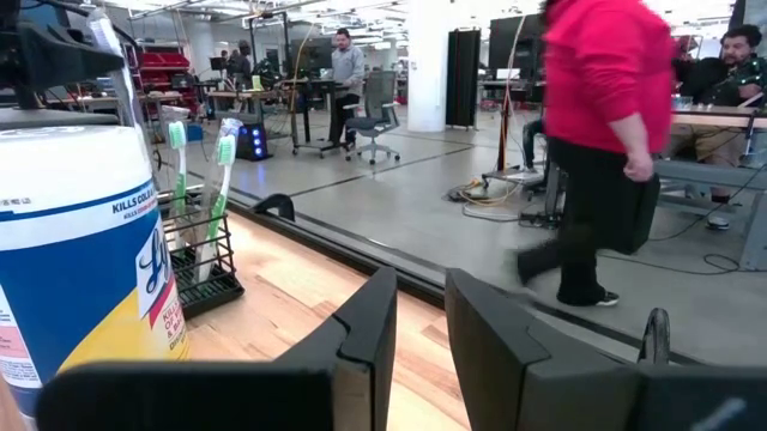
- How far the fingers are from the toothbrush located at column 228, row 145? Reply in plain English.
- Right now, the toothbrush located at column 228, row 145 is 13.3 inches from the gripper tips.
